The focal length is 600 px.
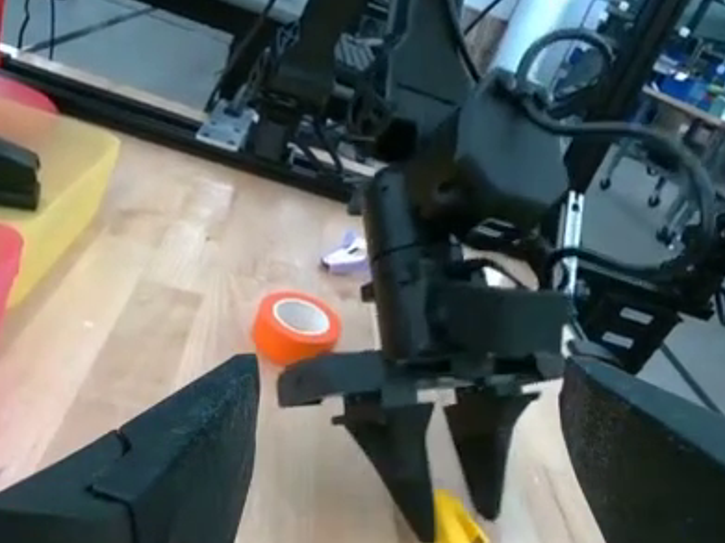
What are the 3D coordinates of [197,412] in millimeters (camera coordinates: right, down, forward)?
(-22, 19, 80)

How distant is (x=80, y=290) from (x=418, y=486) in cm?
26.4

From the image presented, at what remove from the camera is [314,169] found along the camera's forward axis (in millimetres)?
742

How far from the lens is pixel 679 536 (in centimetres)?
7.5

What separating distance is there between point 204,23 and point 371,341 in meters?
0.739

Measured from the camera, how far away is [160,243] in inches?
19.79

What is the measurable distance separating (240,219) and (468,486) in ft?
1.142

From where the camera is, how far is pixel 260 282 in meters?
0.505

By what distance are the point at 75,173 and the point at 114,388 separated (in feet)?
0.760

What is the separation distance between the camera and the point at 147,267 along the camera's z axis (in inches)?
18.23

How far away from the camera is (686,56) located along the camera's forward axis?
5029mm

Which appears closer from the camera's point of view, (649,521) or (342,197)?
(649,521)

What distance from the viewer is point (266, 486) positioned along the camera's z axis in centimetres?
32.4

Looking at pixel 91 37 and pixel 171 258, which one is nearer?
pixel 171 258

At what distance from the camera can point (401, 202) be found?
0.352 meters

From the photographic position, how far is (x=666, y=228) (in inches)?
177.50

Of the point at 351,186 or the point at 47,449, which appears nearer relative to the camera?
the point at 47,449

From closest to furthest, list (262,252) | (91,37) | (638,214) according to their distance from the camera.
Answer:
(262,252), (91,37), (638,214)

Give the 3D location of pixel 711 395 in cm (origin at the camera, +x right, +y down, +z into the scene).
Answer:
(153.3, 54.7, 265.9)

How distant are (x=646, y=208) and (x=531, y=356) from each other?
198.99 inches

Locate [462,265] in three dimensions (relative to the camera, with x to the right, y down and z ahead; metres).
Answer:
(0.057, -0.003, 0.347)

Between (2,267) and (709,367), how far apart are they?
324.7 centimetres

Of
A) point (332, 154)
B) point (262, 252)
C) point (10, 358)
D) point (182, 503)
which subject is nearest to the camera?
point (182, 503)
